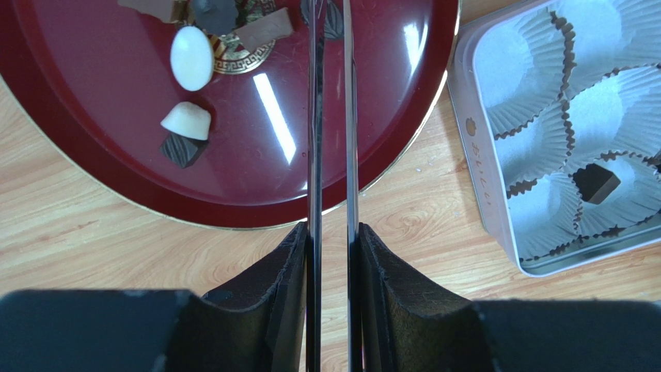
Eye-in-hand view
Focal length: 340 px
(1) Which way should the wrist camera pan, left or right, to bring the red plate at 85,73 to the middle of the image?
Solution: left
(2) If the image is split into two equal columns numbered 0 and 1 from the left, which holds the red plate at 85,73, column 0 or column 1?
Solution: column 0
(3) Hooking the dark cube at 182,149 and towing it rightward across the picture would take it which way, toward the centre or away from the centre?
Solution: toward the centre
